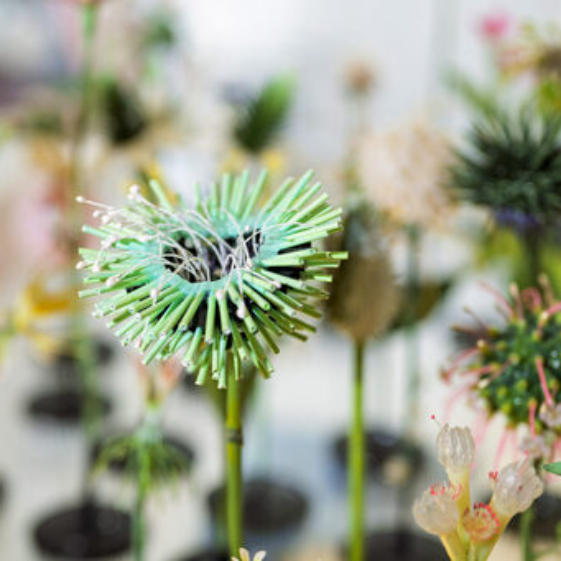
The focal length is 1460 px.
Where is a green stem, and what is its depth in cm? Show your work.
Position in the image: (357, 459)
Edges: (356, 560), (357, 343)
Size in pixels = √((357 - 356)² + (560 - 343)²) = 217 px
True size ≈ 7.3 cm
Depth = focal length × true size / size in pixels = 1460 × 7.3 / 217 = 49.1 cm
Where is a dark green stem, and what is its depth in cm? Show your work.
Position in the image: (234, 468)
Edges: (232, 379), (236, 556)
Size in pixels = √((236 - 232)² + (556 - 379)²) = 177 px
True size ≈ 5.0 cm
Depth = focal length × true size / size in pixels = 1460 × 5.0 / 177 = 41.2 cm
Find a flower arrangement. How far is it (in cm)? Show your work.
Position in the image: (213, 283)
Edges: (229, 175), (232, 550)
Size in pixels = √((232 - 229)² + (550 - 175)²) = 375 px
True size ≈ 9.8 cm
Depth = focal length × true size / size in pixels = 1460 × 9.8 / 375 = 38.2 cm
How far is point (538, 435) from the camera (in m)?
0.42
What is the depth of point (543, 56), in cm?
56.5
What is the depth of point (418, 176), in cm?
52.0
